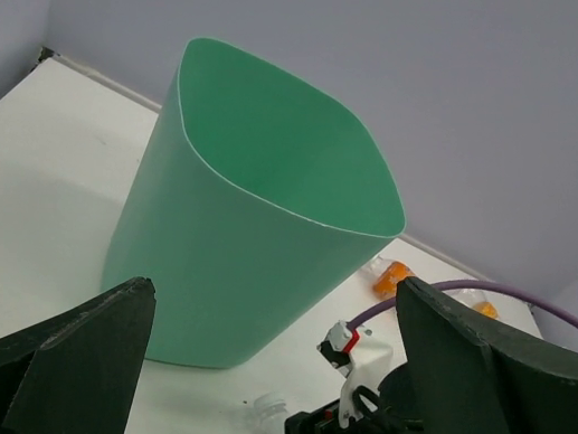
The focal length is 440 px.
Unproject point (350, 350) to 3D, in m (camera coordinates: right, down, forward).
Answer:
(0.048, 0.104, 0.336)

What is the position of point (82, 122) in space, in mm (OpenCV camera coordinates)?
(-290, -132, 620)

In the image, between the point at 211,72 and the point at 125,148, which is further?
the point at 125,148

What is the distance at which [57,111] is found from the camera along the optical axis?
0.607 metres

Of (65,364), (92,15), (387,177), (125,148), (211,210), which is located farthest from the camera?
(92,15)

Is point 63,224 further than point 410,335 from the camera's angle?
Yes

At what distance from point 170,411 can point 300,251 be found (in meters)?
0.227

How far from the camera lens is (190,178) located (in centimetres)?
28.3

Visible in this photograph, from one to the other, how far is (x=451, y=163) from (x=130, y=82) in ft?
1.955

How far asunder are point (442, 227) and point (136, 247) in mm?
735

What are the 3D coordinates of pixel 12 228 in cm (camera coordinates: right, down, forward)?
(-28.7, 1.2, 45.4)

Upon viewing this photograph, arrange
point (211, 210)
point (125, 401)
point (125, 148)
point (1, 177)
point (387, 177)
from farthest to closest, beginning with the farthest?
point (125, 148) → point (1, 177) → point (387, 177) → point (211, 210) → point (125, 401)

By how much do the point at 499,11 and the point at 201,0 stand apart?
44.5cm

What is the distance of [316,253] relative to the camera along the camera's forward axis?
32.0 cm

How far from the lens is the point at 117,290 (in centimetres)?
12.6

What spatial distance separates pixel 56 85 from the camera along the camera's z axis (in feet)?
2.103

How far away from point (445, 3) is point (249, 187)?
41.9cm

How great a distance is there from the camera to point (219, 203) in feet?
0.930

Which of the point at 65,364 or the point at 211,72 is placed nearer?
the point at 65,364

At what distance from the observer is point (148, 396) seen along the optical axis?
1.349ft

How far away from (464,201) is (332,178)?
0.517 m

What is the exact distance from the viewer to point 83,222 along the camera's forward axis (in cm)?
50.7

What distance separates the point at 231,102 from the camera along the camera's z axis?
44.9 centimetres
